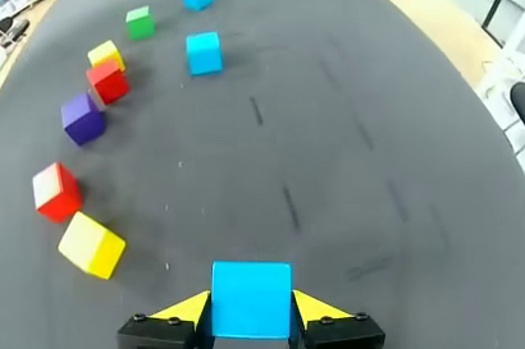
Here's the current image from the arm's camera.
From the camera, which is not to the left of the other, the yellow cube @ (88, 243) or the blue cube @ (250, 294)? The blue cube.
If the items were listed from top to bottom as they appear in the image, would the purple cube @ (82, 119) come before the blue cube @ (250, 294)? Yes.
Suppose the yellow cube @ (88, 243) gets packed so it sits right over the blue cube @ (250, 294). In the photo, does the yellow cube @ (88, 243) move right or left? Right.
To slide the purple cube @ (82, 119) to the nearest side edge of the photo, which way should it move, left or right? Left.
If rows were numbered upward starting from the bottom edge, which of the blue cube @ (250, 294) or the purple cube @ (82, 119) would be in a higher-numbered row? The purple cube.
